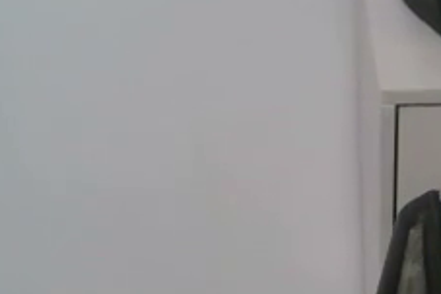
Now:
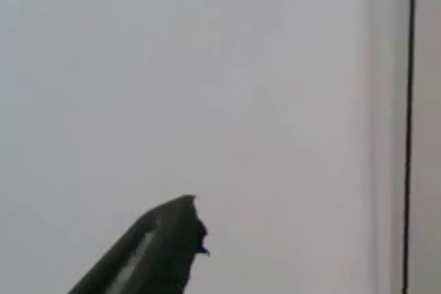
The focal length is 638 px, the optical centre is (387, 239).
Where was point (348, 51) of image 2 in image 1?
[339, 210]
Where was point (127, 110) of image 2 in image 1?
[156, 254]
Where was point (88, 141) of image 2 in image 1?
[124, 276]
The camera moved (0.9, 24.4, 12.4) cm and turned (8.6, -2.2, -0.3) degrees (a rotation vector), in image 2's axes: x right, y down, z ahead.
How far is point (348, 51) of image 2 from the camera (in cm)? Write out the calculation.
Match in image 1: (339, 210)
Lens distortion: small
Without the rotation = (339, 210) rotated by (-8.6, 2.2, 0.3) degrees = (363, 306)
Shift in y = 306 - 51 = 255 px
Pixels from centre = 306 - 239 = 67 px
Depth = (focal length · move down - pixels from centre · move ahead) / shift = (638 · 24.4 - 67 · 12.4) / 255 = (15567.2 - 830.8) / 255 = 14736.4 / 255 = 57.8 cm
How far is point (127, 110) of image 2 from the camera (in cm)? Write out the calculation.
Match in image 1: (156, 254)
Lens distortion: small
Without the rotation = (156, 254) rotated by (-8.6, 2.2, 0.3) degrees = (180, 349)
Shift in y = 349 - 110 = 239 px
Pixels from centre = 349 - 239 = 110 px
Depth = (focal length · move down - pixels from centre · move ahead) / shift = (638 · 24.4 - 110 · 12.4) / 239 = (15567.2 - 1364) / 239 = 14203.2 / 239 = 59.4 cm
